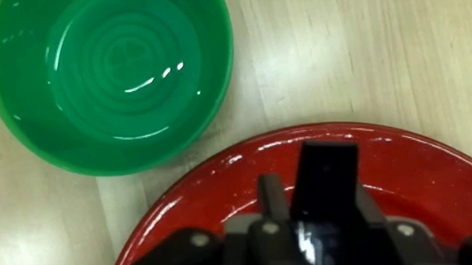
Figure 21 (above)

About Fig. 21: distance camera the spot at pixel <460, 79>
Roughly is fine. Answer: Around 27 cm.
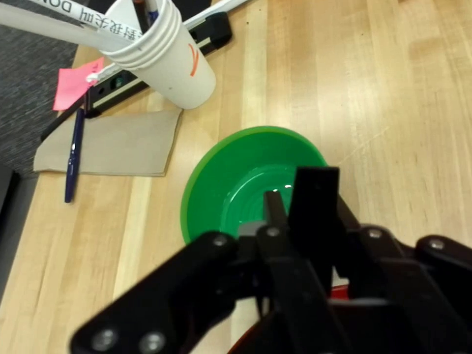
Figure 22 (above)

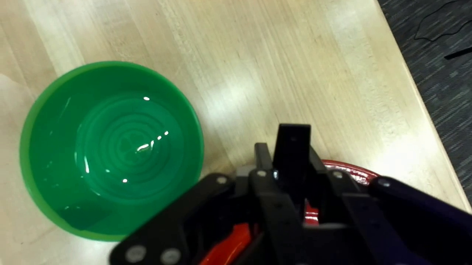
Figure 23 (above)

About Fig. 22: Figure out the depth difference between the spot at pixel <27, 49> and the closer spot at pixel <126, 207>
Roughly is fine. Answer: 352 cm more distance.
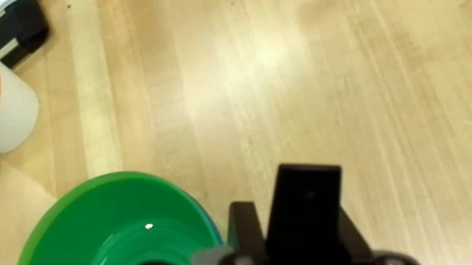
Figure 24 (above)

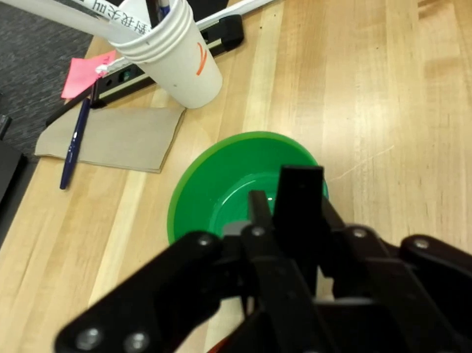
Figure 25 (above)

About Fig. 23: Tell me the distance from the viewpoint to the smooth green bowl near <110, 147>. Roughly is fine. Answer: It's about 23 cm away.
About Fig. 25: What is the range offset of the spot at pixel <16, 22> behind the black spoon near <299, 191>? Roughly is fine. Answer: 450 cm, approximately.
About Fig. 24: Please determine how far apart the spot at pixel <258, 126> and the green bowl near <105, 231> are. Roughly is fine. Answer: It's about 11 cm.
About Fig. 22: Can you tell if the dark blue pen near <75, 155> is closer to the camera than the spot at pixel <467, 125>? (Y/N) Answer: N
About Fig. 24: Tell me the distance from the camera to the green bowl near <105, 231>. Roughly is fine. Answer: The green bowl near <105, 231> sits about 30 cm away.
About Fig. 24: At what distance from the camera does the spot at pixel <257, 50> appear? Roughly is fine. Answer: Estimated at 34 cm.
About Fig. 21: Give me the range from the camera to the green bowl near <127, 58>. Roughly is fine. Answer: Somewhere near 27 cm.
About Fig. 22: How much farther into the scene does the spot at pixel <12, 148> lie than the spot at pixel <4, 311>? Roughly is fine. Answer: Approximately 276 cm.
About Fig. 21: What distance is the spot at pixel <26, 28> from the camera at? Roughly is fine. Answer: Maybe 25 cm.
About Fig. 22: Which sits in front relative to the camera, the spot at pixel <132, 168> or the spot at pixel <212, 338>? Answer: The spot at pixel <212, 338> is closer.
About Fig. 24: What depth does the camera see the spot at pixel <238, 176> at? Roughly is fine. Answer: Depth: 31 cm.
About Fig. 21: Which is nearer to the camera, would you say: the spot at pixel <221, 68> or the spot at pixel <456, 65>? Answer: The spot at pixel <221, 68>, by the look of it.
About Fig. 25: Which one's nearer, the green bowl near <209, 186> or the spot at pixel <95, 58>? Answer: Pretty sure it's the green bowl near <209, 186>.
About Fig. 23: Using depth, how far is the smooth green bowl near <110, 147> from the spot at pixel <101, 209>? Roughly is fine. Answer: roughly 5 cm
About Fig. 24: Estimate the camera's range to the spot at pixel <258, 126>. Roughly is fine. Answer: The spot at pixel <258, 126> sits about 32 cm away.
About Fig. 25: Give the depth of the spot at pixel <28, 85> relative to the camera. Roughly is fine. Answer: 365 cm from the camera.
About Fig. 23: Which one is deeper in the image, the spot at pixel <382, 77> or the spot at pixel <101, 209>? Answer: Farther: the spot at pixel <382, 77>
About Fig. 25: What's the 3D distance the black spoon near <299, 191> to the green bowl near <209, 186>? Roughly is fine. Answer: They're about 16 cm apart.
